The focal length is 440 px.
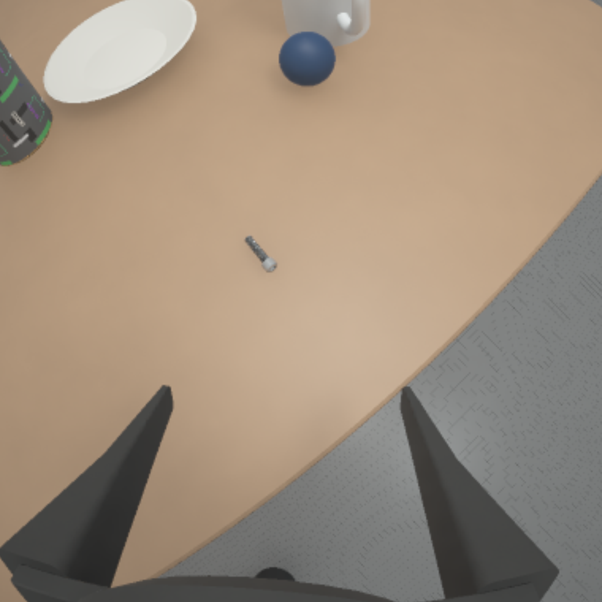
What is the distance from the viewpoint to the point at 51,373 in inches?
9.42

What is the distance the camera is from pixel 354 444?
865 mm

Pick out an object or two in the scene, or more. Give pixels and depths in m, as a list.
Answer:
- bolt [262, 255]: 0.242 m
- ball [306, 59]: 0.256 m
- plate [119, 48]: 0.330 m

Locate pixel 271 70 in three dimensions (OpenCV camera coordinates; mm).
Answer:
(-23, -172, 299)

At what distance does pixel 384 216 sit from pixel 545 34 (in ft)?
0.800

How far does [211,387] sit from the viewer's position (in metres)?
0.228

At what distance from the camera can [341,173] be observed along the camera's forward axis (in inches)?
10.30

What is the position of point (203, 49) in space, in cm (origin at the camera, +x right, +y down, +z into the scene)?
(-8.3, -20.5, 31.8)

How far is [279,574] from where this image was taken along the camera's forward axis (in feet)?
2.477

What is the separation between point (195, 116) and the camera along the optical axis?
0.957 ft

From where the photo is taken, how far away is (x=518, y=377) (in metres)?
0.863

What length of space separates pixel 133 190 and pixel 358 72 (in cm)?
18.1

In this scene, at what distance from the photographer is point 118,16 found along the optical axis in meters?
0.334

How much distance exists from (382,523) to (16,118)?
876 mm
